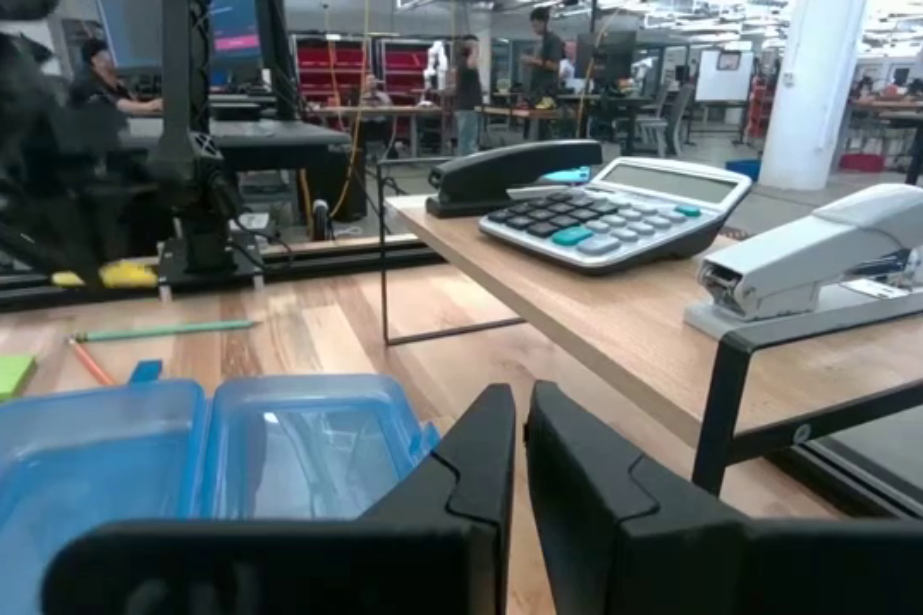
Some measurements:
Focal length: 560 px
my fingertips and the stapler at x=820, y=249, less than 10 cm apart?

no

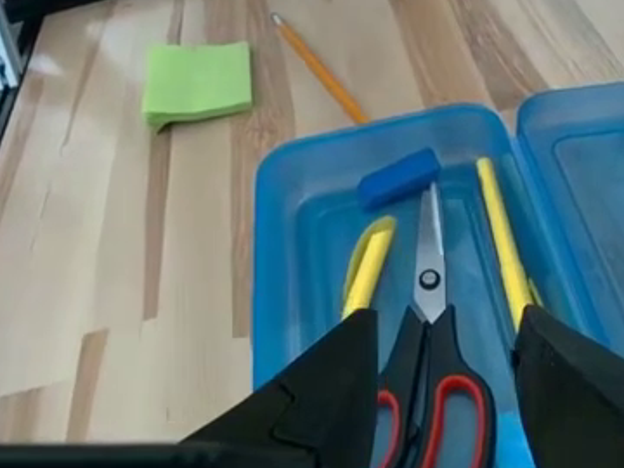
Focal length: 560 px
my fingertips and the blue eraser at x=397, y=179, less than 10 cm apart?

no

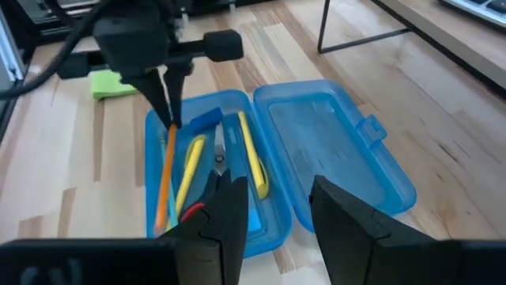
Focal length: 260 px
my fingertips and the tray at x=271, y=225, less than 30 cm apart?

yes

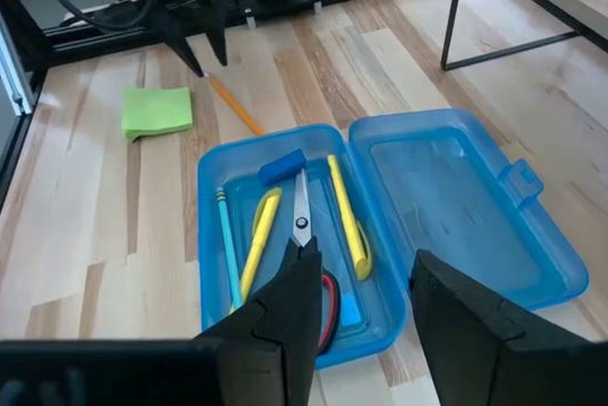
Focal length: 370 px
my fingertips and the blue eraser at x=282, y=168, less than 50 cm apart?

yes

